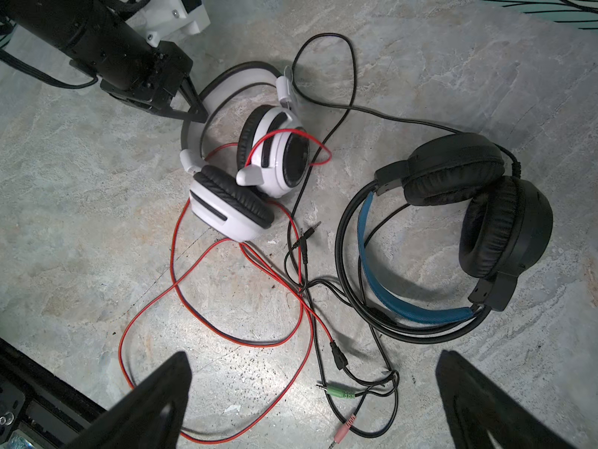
distance from camera to the spot at pixel column 372, row 94 ... 354 mm.
estimated depth of the spot at pixel column 543, row 311 ... 286 mm.
the spot at pixel column 184, row 405 → the spot at pixel column 543, row 311 length ... 388 mm.
the spot at pixel column 184, row 405 camera range ... 96 mm.
the spot at pixel column 141, row 127 rearward offset from the spot at pixel column 242, row 180 ... 135 mm.
the spot at pixel column 559, row 384 camera range ... 275 mm.
the spot at pixel column 328, row 140 camera range ... 356 mm.
